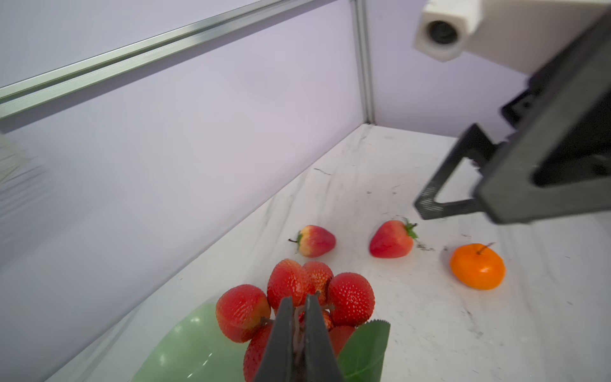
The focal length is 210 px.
Measured in 3D, the distance from the spot at pixel (x=164, y=266) to the spot at pixel (x=294, y=297) is 496 millimetres.
From the viewpoint of this photo, the spot at pixel (x=553, y=17) is 109 millimetres away.
The range from the camera to the spot at pixel (x=273, y=300) is 154 millimetres.
The range from the camera to the spot at pixel (x=193, y=252) is 547 millimetres.
The camera is separated from the spot at pixel (x=390, y=350) by 287 millimetres.
